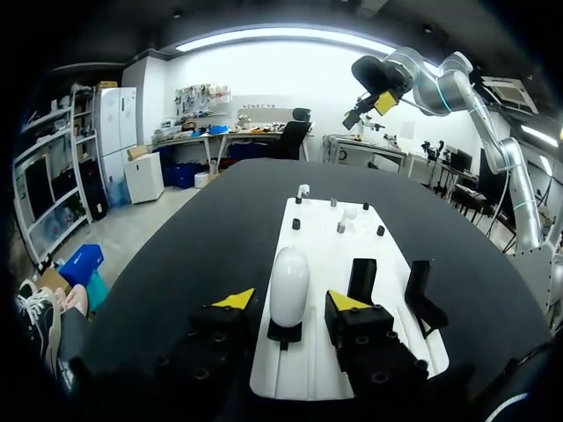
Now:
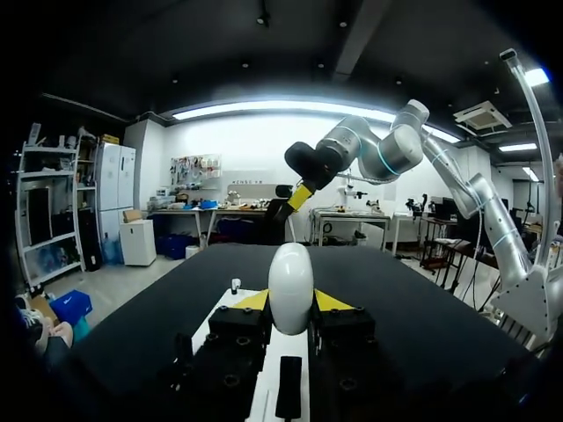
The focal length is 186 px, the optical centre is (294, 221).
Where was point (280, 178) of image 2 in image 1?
[294, 102]
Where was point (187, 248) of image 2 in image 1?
[196, 175]
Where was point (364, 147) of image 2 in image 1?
[421, 78]
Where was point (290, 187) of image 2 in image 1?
[308, 111]
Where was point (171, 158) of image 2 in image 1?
[175, 90]
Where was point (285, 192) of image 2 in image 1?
[302, 116]
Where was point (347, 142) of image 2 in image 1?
[410, 69]
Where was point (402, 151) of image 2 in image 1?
[461, 92]
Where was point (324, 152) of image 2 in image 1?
[392, 72]
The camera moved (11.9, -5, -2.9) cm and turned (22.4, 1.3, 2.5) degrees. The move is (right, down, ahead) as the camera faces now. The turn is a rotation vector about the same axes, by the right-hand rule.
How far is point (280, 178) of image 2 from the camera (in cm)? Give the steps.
Same point in image 1: (294, 102)
Lens distortion: too large to triangulate
Depth ≈ 306.4 cm
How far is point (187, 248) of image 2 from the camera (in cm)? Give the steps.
Same point in image 1: (196, 175)
Lens distortion: too large to triangulate
Depth ≈ 240.1 cm
